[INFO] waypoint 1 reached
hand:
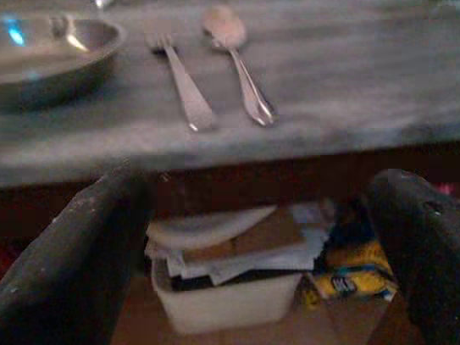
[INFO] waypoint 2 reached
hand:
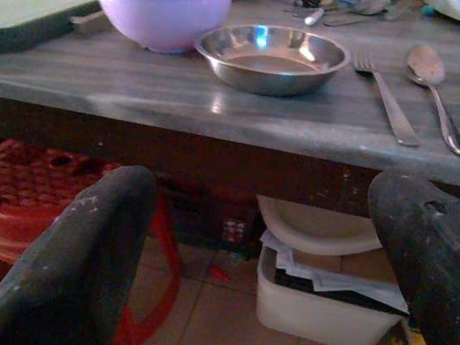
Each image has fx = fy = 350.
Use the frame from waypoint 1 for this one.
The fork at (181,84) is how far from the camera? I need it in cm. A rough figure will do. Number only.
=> 24
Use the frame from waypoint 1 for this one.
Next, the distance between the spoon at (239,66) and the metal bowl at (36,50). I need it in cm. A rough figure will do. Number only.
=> 16
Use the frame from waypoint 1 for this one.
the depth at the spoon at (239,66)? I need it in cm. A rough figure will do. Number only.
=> 27
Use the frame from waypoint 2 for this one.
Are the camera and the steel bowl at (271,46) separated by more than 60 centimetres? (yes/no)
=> No.
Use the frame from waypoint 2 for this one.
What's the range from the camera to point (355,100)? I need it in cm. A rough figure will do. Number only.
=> 30
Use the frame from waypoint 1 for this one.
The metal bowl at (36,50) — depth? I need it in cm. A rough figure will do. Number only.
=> 28
